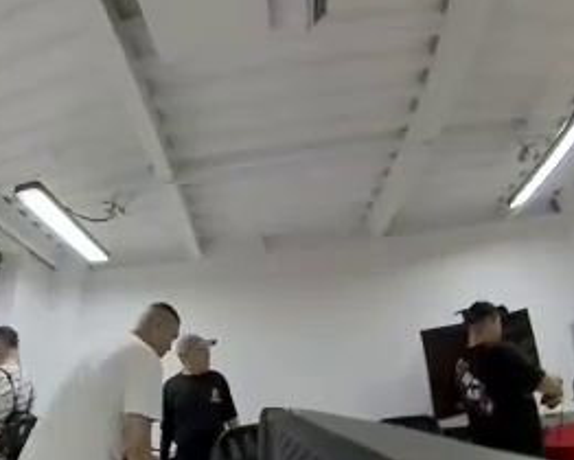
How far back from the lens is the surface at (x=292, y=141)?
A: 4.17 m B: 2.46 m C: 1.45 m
B
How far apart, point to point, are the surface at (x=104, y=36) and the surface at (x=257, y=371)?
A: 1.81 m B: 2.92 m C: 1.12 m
B
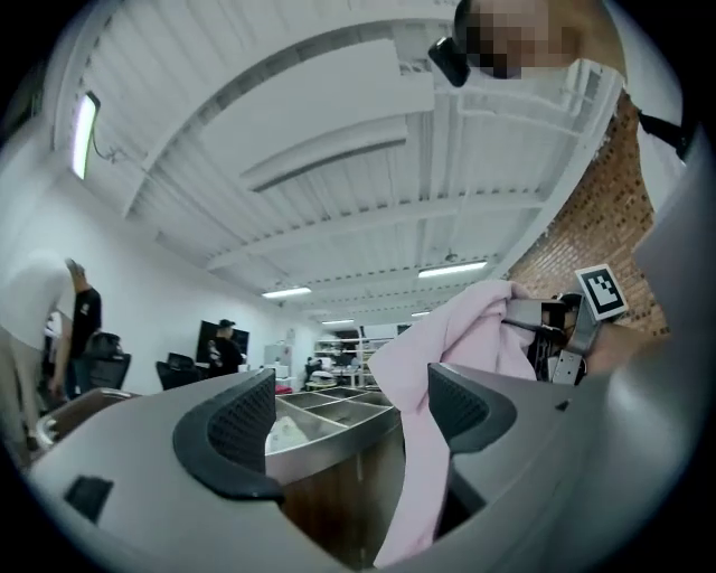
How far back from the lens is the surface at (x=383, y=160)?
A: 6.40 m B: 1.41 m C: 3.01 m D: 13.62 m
B
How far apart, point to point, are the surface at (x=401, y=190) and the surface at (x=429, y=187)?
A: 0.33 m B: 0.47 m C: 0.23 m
A
